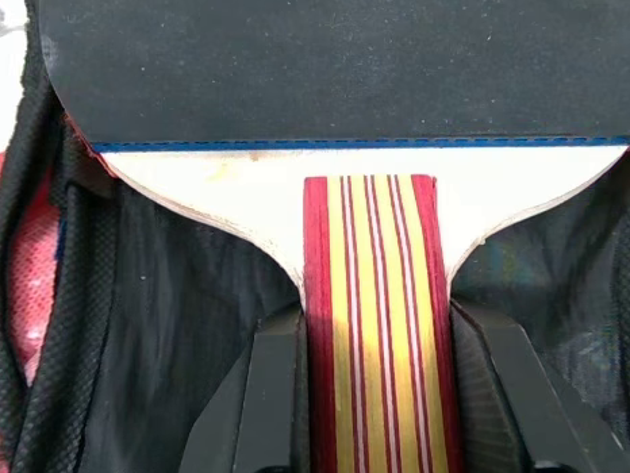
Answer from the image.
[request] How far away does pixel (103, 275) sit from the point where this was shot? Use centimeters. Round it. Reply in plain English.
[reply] I'd estimate 12 cm.
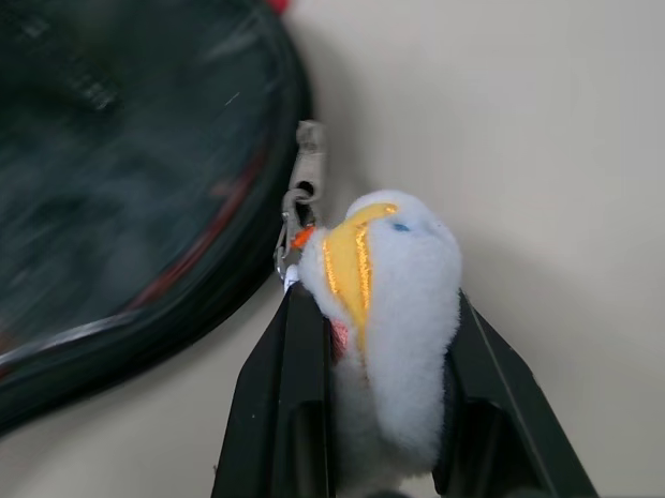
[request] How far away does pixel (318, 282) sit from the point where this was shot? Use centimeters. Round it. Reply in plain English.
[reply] I'd estimate 8 cm.
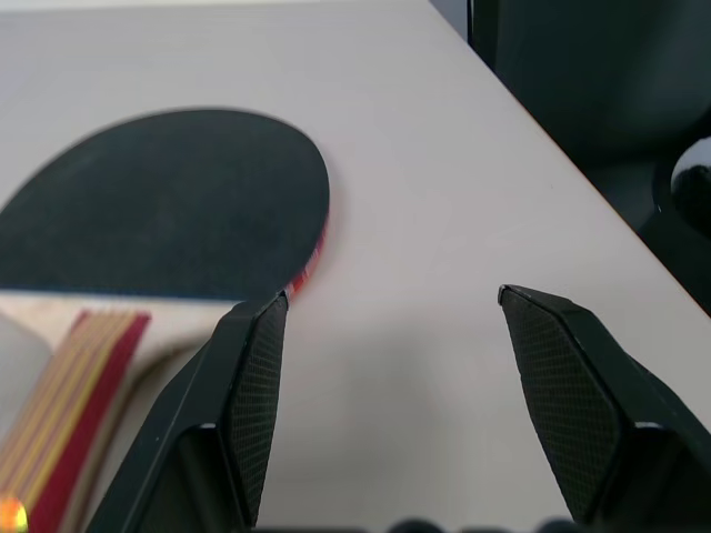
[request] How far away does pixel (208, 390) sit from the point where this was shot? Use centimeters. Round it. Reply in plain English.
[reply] I'd estimate 7 cm.
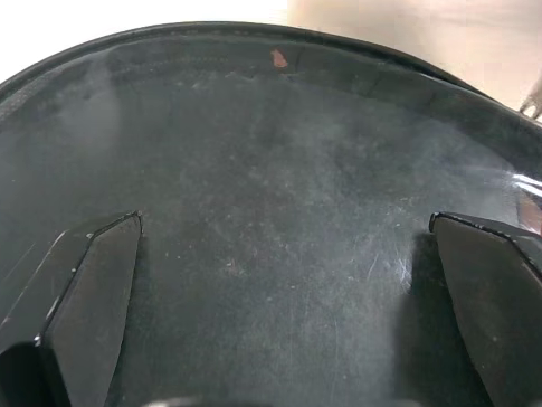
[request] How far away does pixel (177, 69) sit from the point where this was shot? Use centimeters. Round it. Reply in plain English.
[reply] I'd estimate 14 cm.
